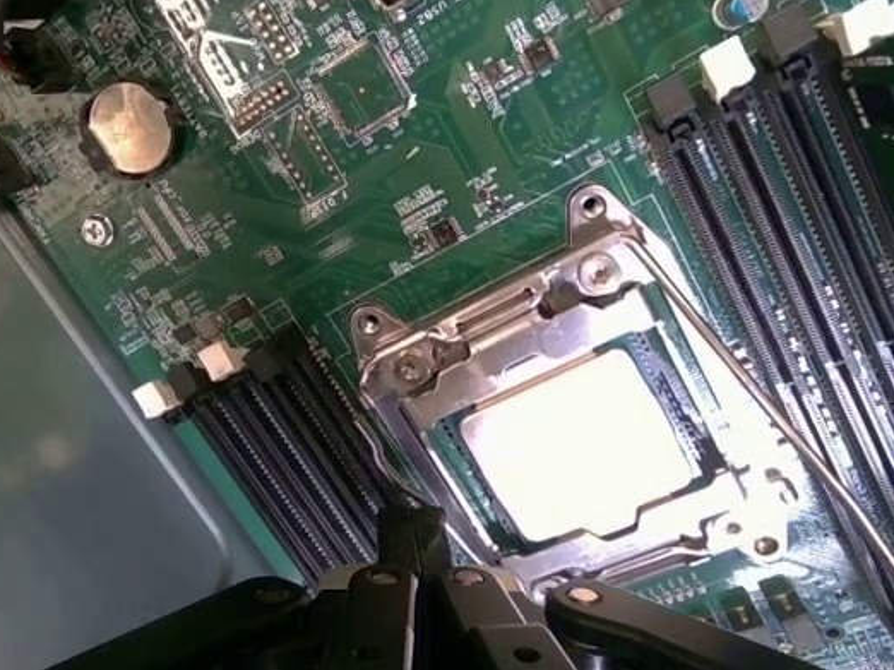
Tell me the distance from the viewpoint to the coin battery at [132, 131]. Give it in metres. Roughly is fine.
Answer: roughly 0.15 metres
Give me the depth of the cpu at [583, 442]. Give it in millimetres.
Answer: roughly 153 millimetres
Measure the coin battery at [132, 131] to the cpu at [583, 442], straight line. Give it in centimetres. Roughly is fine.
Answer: roughly 12 centimetres
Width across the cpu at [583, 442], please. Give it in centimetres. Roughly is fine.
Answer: roughly 4 centimetres
